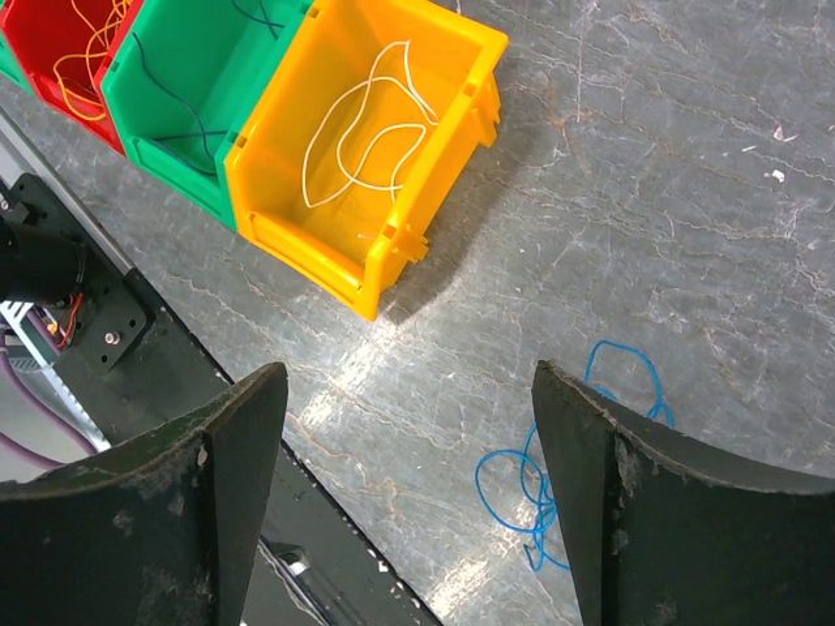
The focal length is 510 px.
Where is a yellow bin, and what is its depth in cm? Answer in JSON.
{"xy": [352, 241], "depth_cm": 36.7}
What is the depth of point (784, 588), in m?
0.055
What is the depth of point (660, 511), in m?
0.075
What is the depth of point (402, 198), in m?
0.282
